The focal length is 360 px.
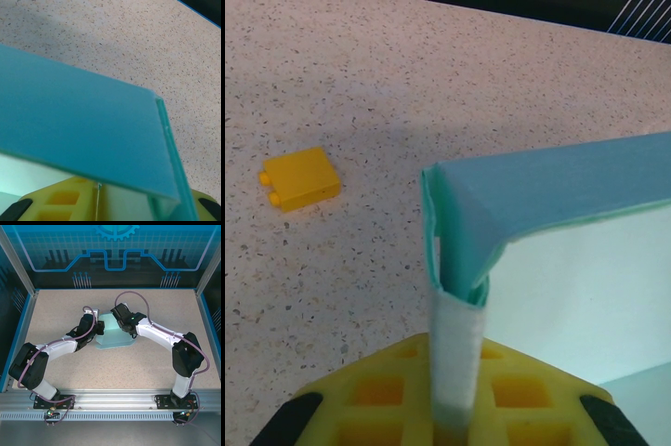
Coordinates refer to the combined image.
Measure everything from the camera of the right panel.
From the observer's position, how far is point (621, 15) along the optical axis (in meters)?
0.50

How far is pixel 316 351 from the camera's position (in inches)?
7.70

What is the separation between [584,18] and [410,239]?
441mm

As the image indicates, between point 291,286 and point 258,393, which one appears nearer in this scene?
point 258,393

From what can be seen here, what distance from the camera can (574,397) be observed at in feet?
0.20

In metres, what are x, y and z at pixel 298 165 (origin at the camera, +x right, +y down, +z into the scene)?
(-0.095, -0.036, 0.228)

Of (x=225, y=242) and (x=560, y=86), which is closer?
(x=225, y=242)

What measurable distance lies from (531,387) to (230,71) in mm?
303

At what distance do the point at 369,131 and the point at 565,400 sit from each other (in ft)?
0.83

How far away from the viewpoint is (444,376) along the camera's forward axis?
0.05m

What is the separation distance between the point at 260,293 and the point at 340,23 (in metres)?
0.26

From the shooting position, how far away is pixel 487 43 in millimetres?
391

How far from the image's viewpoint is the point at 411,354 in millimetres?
79

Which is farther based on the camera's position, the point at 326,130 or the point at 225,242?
the point at 326,130

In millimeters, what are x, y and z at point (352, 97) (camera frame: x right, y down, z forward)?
(-77, -102, 292)

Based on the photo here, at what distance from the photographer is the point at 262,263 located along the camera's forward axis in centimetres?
20.8

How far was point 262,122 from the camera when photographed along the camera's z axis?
0.25 meters
